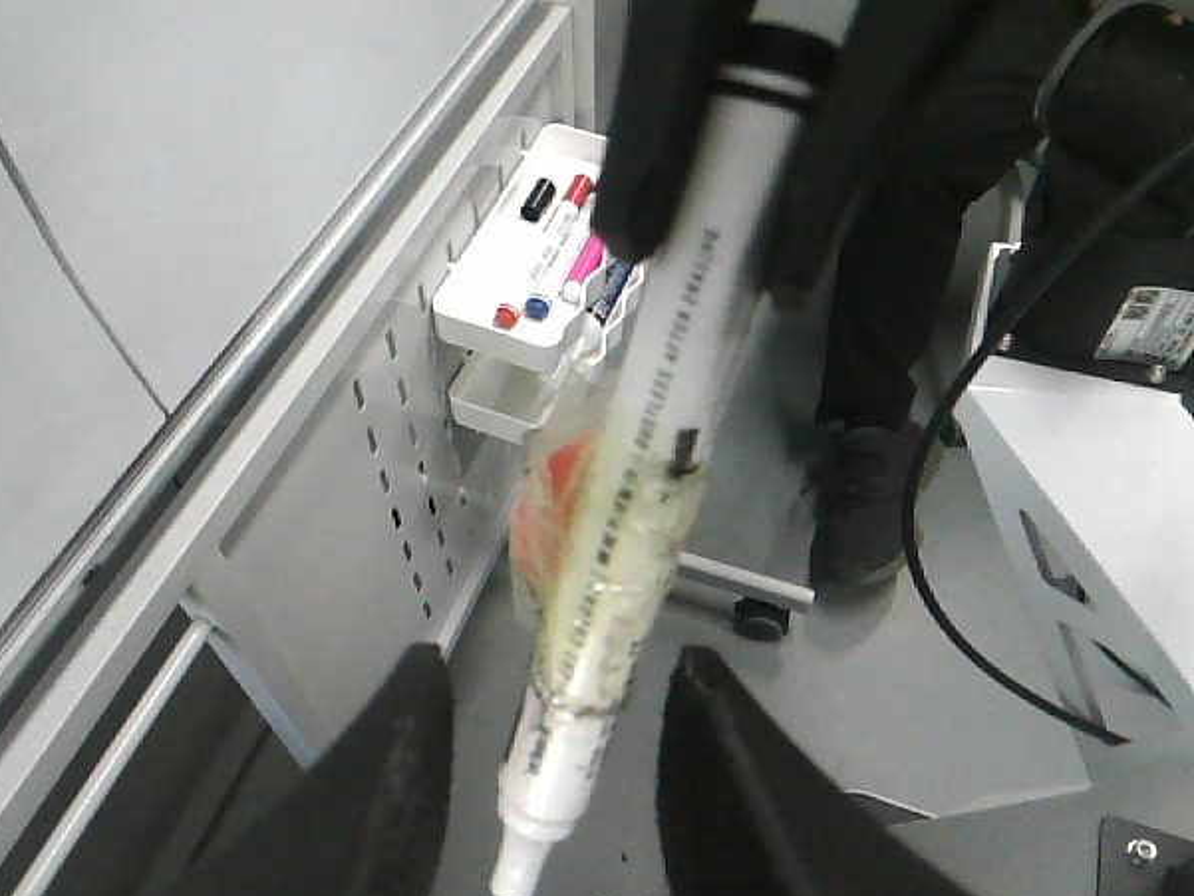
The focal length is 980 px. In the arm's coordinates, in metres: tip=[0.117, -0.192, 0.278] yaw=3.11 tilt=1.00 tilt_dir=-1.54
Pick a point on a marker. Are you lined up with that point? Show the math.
Marker: pixel (648, 457)
Where the gripper would land if lowered straight down: (569, 811)
Gap right in the image ≈ 0.012 m
Gap up in the image ≈ 0.030 m
Image right, in the arm's axes = (cos(yaw), sin(yaw)) = (cos(3.11), sin(3.11)) = (-1.000, 0.032)
Image up, in the arm's axes = (-sin(yaw), cos(yaw)) = (-0.032, -1.000)
Move = gap right × image right + gap up × image up = 0.012 × (-1.000, 0.032) + 0.030 × (-0.032, -1.000) = (-0.013, -0.030) m
Target = tip + move = (0.117, -0.192) + (-0.013, -0.030) = (0.104, -0.222) m
Distance to move = √((-0.013)² + (-0.030)²) = 0.033 m
Lined up (within 0.02 m)? 0.033 ≥ 0.02, so no
